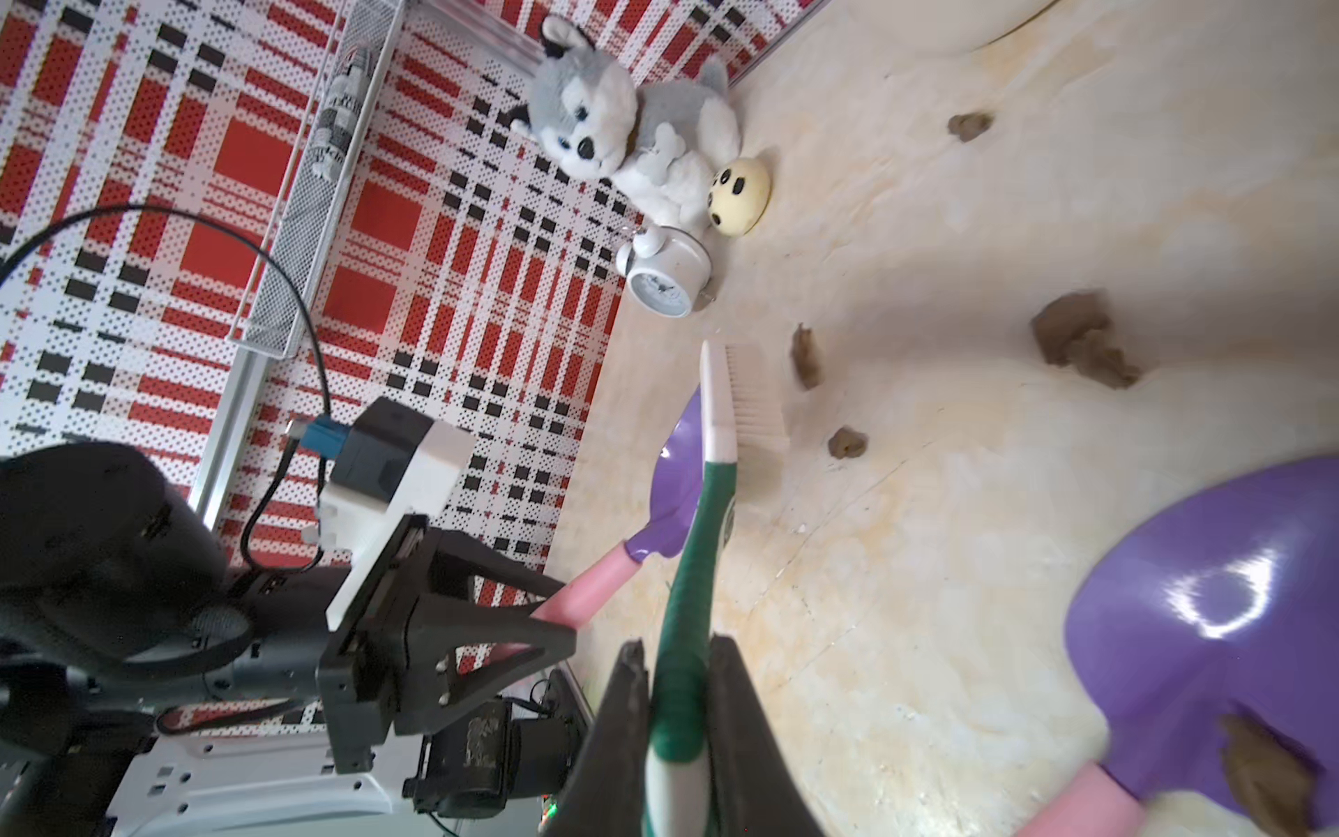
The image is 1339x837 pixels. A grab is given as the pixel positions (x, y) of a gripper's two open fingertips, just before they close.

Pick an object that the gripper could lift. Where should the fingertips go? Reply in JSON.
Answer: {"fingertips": [[960, 156], [978, 103]]}

